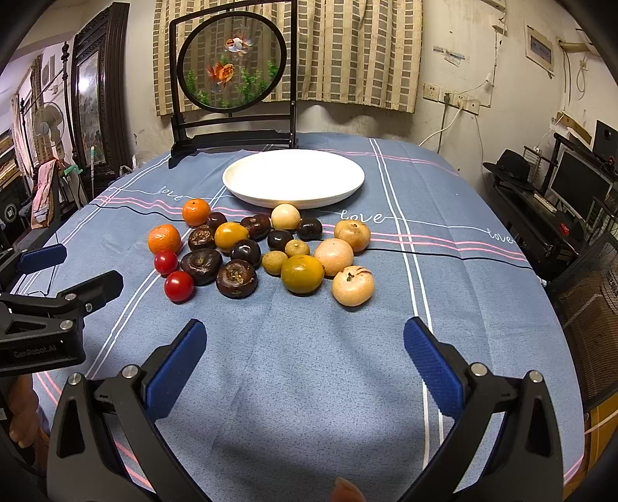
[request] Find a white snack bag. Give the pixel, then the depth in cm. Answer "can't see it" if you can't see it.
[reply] can't see it
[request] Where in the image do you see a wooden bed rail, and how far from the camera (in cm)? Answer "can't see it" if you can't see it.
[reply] can't see it
